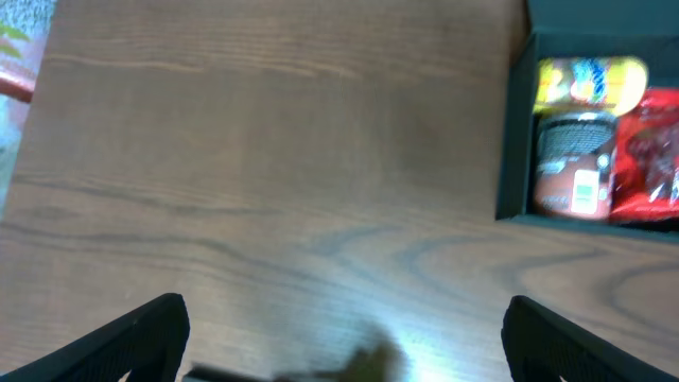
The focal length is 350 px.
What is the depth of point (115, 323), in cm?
7.4
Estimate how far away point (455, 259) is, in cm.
38.5
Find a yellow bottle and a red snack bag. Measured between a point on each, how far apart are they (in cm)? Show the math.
Yellow bottle: pixel (599, 84), depth: about 32.7 cm
Red snack bag: pixel (647, 141), depth: about 32.8 cm
Difference in the image plane: about 7.2 cm
Depth difference = 32.8 - 32.7 = 0.1 cm
Straight-line distance = sqrt(difference in the image plane^2 + depth difference^2) = sqrt(7.2^2 + 0.1^2) = 7.2 cm
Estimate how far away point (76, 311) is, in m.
0.460
